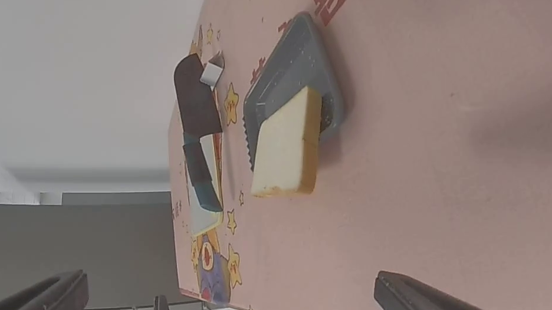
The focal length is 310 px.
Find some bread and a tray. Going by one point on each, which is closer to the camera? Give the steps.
Bread: pixel (286, 138), depth ≈ 23.8 cm
Tray: pixel (298, 63), depth ≈ 26.9 cm
Compare the depths: 23.8 < 26.9
Answer: bread
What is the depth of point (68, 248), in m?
1.176
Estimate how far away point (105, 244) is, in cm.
123.7
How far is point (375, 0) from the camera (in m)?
0.178
